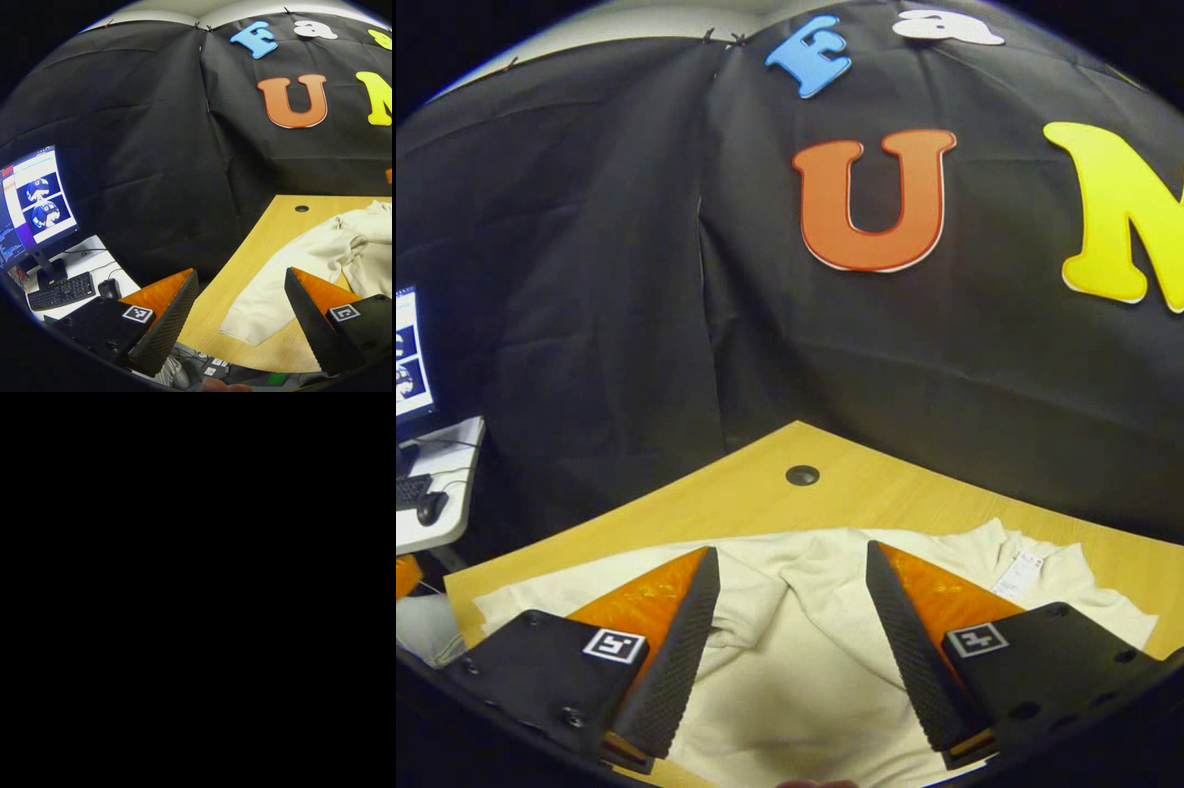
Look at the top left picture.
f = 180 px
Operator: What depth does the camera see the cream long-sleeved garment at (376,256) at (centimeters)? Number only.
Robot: 18.6
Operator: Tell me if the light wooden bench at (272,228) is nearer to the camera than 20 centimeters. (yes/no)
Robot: No.
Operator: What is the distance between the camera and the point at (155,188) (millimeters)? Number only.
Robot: 709
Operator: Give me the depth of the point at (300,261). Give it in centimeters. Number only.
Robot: 29.9
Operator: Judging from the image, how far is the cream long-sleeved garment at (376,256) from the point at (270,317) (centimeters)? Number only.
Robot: 26.2
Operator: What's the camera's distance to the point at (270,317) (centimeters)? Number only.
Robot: 20.0
